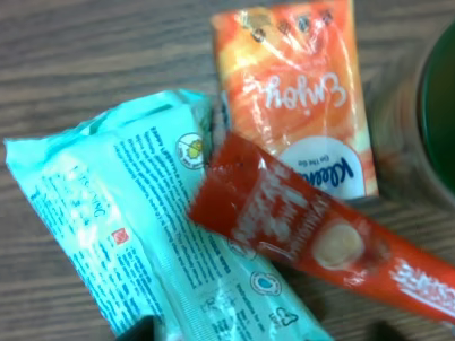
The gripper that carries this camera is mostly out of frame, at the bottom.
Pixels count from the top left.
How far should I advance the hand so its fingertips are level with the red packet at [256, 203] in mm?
39

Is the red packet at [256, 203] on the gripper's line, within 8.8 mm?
No

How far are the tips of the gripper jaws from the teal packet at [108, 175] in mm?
81

